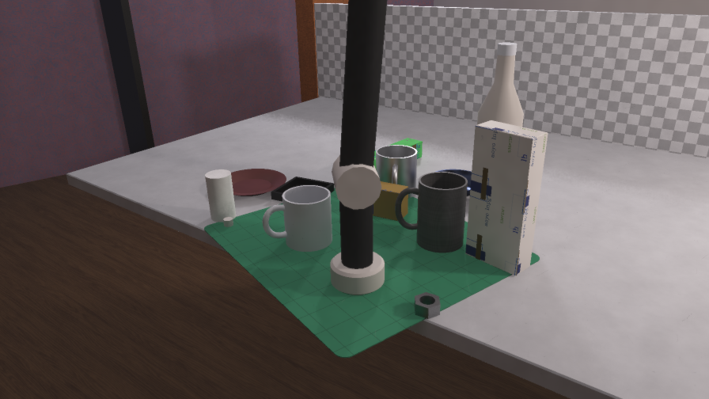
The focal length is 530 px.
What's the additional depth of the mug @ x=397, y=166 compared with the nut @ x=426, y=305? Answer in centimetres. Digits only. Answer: 30.9
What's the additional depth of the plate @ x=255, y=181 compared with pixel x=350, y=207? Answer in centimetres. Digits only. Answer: 44.2
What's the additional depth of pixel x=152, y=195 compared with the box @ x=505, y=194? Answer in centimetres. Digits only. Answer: 33.4
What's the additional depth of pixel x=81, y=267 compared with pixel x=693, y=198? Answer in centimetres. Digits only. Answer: 126.9
